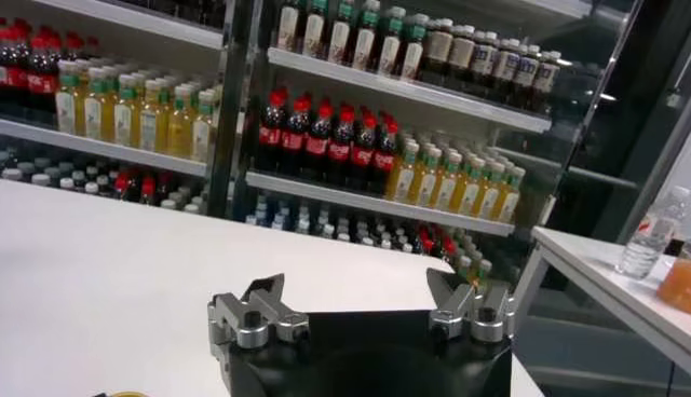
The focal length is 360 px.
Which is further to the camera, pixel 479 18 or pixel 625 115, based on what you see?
pixel 625 115

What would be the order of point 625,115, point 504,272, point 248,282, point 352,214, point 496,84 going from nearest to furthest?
point 248,282, point 496,84, point 504,272, point 352,214, point 625,115

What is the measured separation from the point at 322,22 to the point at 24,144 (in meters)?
1.048

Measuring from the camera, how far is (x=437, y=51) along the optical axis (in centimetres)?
103.7

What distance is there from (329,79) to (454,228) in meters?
0.716

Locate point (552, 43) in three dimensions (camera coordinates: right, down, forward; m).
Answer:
(0.697, -0.546, 1.220)

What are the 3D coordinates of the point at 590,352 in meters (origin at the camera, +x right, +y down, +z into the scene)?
(1.248, 0.776, 1.842)

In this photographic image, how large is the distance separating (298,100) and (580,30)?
0.886 m

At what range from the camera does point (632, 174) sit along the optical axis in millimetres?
1921

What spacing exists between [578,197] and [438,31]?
150.2cm

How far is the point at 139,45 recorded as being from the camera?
3.962 feet

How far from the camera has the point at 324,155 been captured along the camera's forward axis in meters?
1.089

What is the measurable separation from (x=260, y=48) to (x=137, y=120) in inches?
16.39

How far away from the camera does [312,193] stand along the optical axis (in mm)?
1083

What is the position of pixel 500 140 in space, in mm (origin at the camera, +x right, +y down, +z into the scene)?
(590, -242, 1397)

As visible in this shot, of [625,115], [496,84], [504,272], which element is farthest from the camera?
[625,115]

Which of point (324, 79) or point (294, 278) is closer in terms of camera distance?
point (294, 278)

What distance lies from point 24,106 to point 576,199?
241.8cm

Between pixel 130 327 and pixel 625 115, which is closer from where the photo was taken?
pixel 130 327

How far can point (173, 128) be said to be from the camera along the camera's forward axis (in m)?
1.024

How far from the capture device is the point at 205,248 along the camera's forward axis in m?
0.495

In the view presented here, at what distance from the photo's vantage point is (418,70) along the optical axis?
1063 millimetres

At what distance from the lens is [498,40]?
3.416 ft
